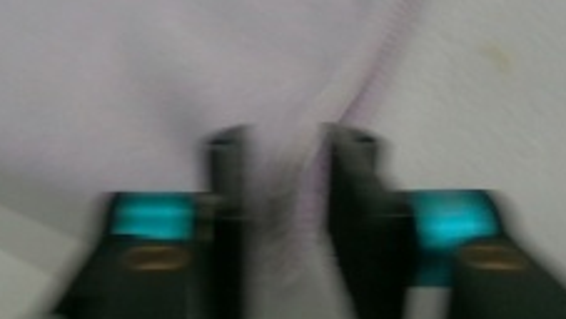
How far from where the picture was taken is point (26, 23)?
18.7 cm

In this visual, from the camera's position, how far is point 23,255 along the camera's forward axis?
14.1 centimetres

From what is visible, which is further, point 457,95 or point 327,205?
point 457,95

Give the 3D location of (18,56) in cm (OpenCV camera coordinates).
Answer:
(-9.2, -3.6, 18.0)

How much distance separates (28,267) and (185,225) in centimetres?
8.5

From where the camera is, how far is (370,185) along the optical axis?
0.085m

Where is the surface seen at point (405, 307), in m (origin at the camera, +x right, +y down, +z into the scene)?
(0.018, 0.022, 0.082)

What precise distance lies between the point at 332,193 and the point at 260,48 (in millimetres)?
81

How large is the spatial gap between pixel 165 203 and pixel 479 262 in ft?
0.142

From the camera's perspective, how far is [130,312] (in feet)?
0.189

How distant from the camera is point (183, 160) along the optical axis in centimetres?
15.0

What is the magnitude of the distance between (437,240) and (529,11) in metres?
0.110

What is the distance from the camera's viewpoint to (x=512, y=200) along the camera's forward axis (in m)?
0.132

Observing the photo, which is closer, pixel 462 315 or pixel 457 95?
pixel 462 315

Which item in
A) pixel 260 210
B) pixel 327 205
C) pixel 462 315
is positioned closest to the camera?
pixel 462 315

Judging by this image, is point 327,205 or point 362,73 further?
point 362,73

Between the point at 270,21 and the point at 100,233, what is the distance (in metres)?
0.113

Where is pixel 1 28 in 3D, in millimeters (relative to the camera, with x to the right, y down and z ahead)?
(-103, -48, 188)

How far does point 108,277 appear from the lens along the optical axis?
6.4cm

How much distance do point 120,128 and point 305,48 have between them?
6.0cm

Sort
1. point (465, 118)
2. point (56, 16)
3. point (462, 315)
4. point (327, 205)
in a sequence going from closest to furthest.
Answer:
point (462, 315) < point (327, 205) < point (465, 118) < point (56, 16)

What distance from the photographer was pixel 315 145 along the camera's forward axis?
13.5 centimetres

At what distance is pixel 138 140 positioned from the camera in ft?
0.508
